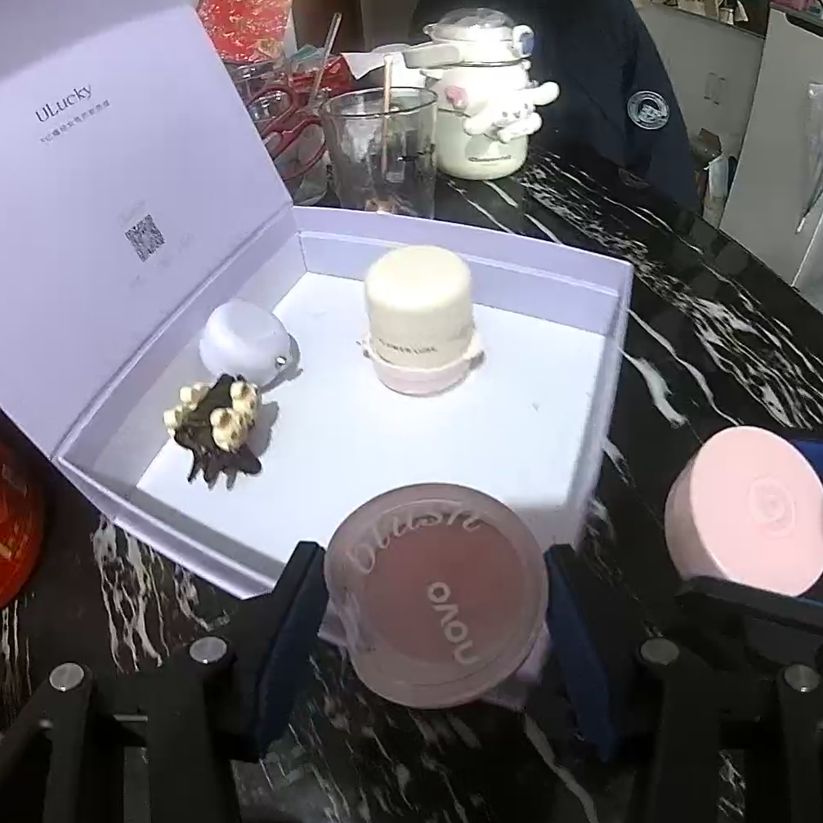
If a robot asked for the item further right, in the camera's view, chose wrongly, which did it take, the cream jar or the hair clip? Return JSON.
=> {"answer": "the hair clip"}
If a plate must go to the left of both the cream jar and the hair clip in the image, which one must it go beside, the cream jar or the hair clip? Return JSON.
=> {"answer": "the hair clip"}
